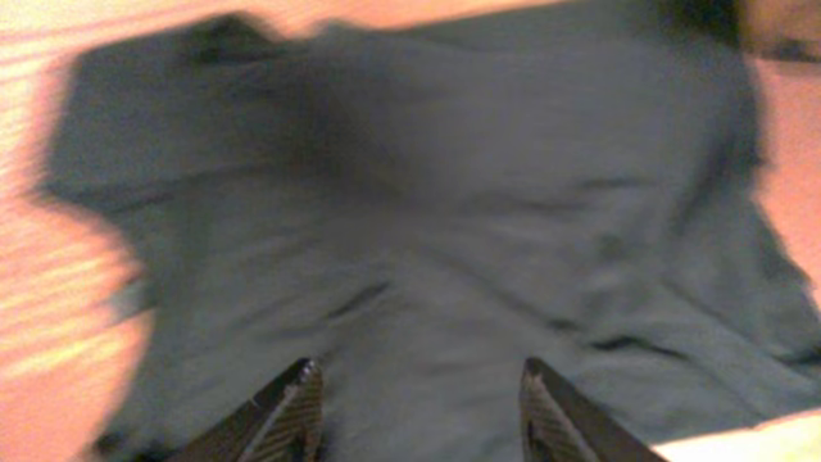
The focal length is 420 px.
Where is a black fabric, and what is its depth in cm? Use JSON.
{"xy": [423, 204], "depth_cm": 28.3}
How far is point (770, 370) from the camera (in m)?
0.284
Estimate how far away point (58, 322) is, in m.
0.255
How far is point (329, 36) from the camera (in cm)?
29.4
